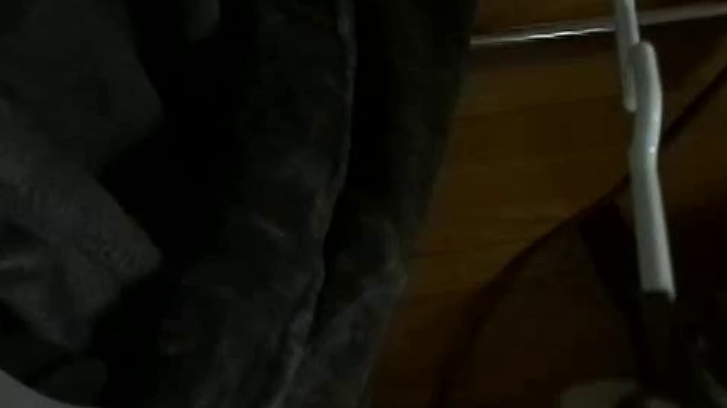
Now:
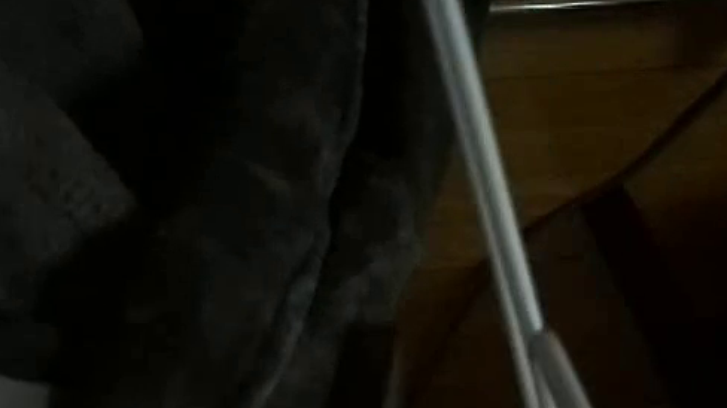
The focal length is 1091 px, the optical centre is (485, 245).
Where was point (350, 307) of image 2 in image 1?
[345, 332]
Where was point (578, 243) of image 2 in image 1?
[573, 255]
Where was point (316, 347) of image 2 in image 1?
[319, 365]
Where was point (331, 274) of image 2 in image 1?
[330, 303]
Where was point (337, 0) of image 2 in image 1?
[326, 64]
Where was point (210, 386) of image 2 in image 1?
[230, 401]
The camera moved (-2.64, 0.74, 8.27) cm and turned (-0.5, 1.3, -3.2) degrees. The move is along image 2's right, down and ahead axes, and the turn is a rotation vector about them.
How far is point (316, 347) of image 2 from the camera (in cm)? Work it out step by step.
In image 1: (319, 365)
Lens distortion: small
With the camera's turn undone = (319, 365) rotated by (0.5, -1.3, 3.2) degrees = (288, 346)
Shift in x = 288 - 316 = -28 px
Pixels from centre = 288 - 485 = -197 px
Depth = (focal length * move right - pixels from centre * move ahead) / shift = (1091 * (-2.64) - (-197) * 8.27) / (-28) = (-2880.24 - (-1629.19)) / (-28) = -1251.05 / (-28) = 44.7 cm
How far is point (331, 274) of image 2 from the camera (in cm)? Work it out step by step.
In image 1: (330, 303)
Lens distortion: small
With the camera's turn undone = (330, 303) rotated by (0.5, -1.3, 3.2) degrees = (302, 284)
Shift in x = 302 - 331 = -29 px
Pixels from centre = 302 - 485 = -183 px
Depth = (focal length * move right - pixels from centre * move ahead) / shift = (1091 * (-2.64) - (-183) * 8.27) / (-29) = (-2880.24 - (-1513.41)) / (-29) = -1366.83 / (-29) = 47.1 cm
